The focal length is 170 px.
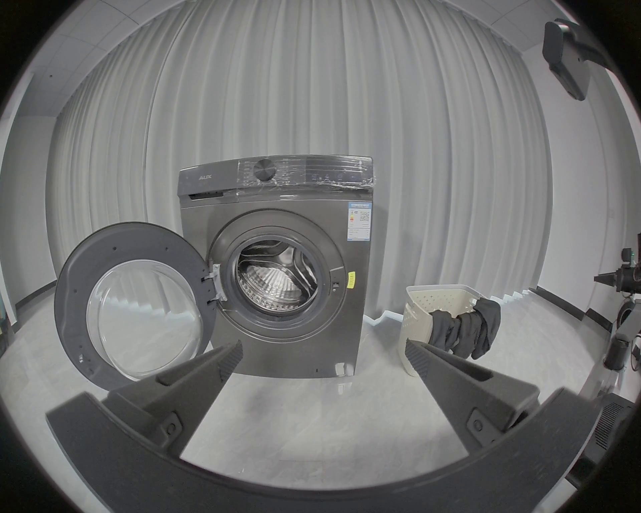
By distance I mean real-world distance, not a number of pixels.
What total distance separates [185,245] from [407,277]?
1135 mm

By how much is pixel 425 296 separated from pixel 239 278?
2.839 feet

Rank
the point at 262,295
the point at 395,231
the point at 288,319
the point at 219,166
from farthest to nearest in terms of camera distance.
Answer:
the point at 395,231, the point at 262,295, the point at 288,319, the point at 219,166

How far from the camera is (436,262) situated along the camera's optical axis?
3.289ft

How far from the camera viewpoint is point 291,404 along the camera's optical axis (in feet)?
1.84

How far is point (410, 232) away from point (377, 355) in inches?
28.32

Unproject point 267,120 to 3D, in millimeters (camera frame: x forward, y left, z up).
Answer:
(768, 276, 733)

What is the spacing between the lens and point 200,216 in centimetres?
47.3

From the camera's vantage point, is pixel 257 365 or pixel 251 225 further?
pixel 257 365

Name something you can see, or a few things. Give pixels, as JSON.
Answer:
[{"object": "open door", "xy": [132, 307]}]

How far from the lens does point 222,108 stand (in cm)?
72.1

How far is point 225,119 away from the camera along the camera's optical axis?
748mm

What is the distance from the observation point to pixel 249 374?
0.67 metres

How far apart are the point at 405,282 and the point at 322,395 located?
0.81 metres

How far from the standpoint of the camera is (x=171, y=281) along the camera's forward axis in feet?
1.18

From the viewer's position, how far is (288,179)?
1.467ft

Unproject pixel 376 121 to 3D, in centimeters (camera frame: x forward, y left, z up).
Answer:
(79.1, -31.9, 75.2)

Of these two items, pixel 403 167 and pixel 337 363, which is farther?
pixel 403 167
